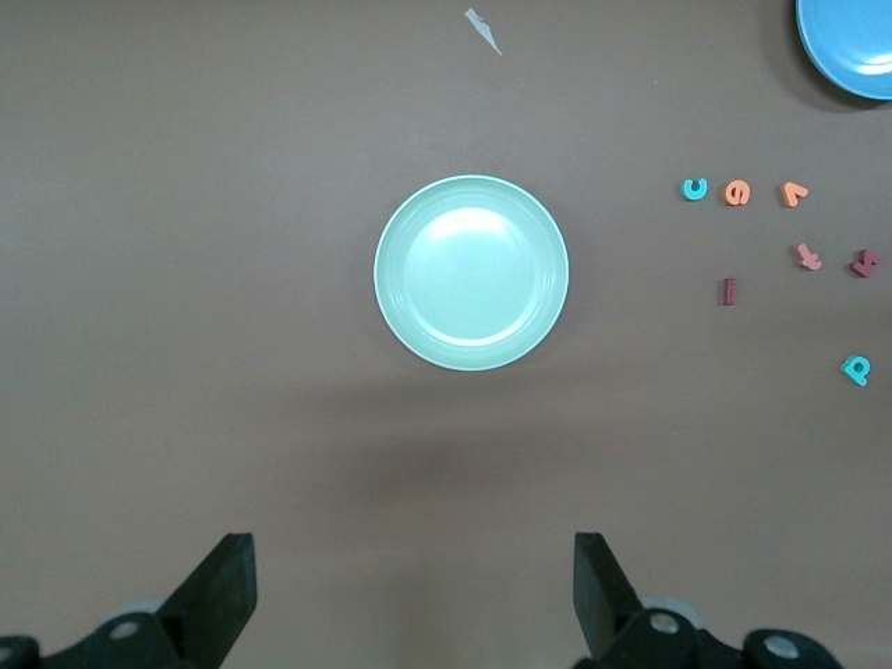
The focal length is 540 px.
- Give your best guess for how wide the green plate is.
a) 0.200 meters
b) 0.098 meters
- a
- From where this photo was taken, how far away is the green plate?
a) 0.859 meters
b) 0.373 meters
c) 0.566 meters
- c
